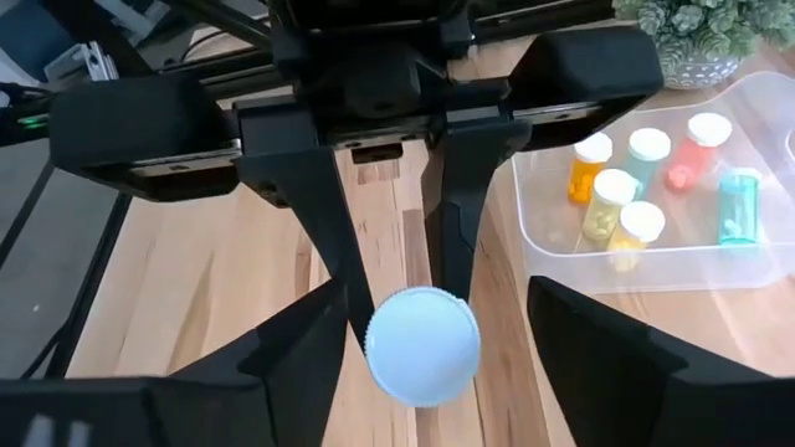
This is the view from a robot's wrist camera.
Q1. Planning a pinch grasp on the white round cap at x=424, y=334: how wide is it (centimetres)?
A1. 2.6

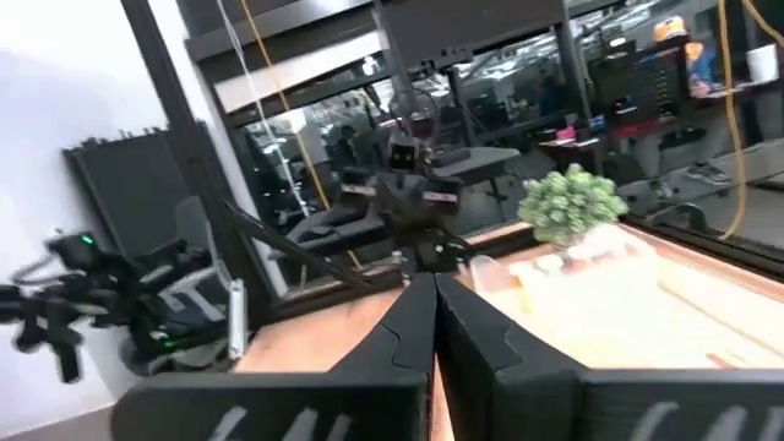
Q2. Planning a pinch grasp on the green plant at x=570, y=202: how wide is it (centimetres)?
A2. 13.8

